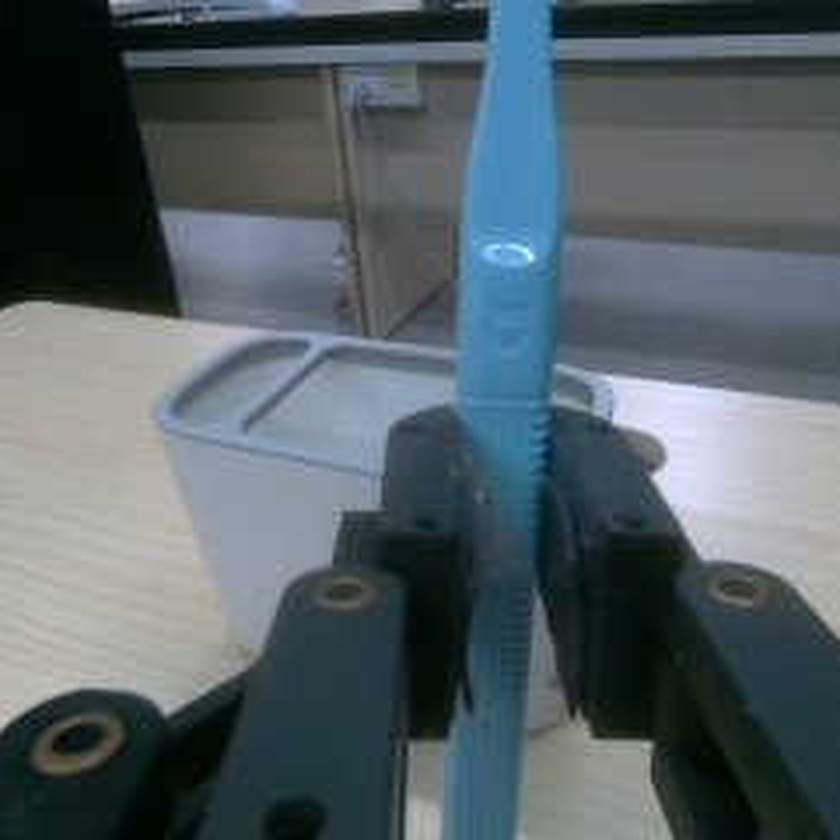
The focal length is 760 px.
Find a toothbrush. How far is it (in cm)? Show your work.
Pixel: (509, 201)
Opposite edges: (460, 418), (548, 421)
Apparent span = √((548 - 460)² + (421 - 418)²) = 88 px
Physical span ≈ 1.1 cm
Distance = focal length × physical span / apparent span = 760 × 1.1 / 88 = 9.5 cm
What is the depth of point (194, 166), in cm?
180.1
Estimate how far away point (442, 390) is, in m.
0.289
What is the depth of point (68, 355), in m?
0.572
